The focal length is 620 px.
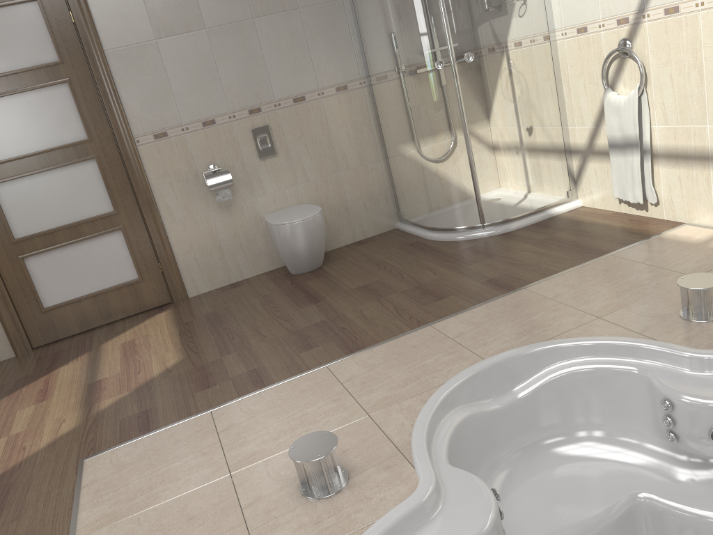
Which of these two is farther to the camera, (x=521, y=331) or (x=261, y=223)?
(x=261, y=223)

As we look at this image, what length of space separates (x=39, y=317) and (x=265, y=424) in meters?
2.22

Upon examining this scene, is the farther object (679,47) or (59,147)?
(59,147)

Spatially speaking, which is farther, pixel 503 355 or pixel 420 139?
pixel 420 139

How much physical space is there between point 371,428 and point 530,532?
0.61 metres

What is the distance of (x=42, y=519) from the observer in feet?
6.64

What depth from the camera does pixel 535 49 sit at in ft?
11.7

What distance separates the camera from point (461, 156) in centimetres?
366

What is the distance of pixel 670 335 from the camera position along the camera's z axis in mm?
2169

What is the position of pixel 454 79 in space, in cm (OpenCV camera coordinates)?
(56, -107, 351)

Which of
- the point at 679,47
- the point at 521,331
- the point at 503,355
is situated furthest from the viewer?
the point at 679,47

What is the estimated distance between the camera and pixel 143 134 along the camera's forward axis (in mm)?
3749

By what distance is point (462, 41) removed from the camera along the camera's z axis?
3.45 m

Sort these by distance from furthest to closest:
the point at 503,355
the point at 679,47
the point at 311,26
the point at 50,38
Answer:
the point at 311,26
the point at 50,38
the point at 679,47
the point at 503,355

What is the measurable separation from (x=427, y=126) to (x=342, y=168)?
0.76m

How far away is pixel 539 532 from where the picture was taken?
1986 mm

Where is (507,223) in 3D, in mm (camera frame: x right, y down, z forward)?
(920, -266, 3767)

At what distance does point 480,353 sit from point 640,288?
780 millimetres

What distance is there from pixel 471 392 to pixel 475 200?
1.76 m

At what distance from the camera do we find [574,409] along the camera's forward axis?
2.28 meters

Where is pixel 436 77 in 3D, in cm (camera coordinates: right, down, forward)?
(46, -109, 355)

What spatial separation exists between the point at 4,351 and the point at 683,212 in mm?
3917

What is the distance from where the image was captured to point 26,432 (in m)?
2.69
